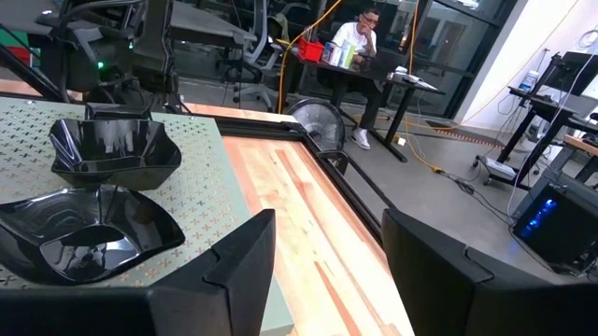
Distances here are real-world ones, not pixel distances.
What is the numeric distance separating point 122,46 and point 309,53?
2200 mm

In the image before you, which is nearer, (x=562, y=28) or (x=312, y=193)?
(x=312, y=193)

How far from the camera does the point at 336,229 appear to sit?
0.539m

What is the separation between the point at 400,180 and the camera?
2885 mm

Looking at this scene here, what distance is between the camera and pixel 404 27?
3595 millimetres

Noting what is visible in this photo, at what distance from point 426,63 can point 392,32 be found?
5.399 feet

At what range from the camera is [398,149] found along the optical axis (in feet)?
11.578

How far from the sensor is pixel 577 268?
7.411ft

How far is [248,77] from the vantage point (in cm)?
369.3

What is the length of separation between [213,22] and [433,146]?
345.1cm

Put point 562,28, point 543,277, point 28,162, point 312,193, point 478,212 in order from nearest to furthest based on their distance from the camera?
point 28,162, point 312,193, point 543,277, point 478,212, point 562,28

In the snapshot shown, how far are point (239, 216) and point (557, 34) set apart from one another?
21.196 ft

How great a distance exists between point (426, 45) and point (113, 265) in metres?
5.375

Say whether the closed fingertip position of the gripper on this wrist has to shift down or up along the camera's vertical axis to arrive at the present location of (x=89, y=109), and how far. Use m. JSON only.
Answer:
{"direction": "up", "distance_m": 0.082}

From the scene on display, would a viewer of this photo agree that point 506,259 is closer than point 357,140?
Yes

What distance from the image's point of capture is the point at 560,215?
92.35 inches

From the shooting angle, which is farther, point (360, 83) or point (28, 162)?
point (360, 83)

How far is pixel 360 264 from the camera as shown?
479mm

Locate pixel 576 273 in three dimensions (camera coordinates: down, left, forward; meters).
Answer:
(0.797, -2.043, 2.259)

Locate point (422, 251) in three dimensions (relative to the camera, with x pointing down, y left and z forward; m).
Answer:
(0.021, -0.030, 0.077)

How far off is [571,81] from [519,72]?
2652 millimetres

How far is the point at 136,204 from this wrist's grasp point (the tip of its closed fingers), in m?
0.166

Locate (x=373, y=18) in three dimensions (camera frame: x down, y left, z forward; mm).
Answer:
(-1366, -620, 2735)

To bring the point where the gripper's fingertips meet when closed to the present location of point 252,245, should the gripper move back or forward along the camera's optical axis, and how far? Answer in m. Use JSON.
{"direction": "back", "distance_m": 0.034}

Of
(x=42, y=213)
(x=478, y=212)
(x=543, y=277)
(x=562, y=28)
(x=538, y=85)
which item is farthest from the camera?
(x=562, y=28)

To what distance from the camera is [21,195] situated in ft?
0.726

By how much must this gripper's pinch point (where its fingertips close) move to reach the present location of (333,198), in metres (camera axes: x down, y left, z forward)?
(0.043, -0.047, 0.515)
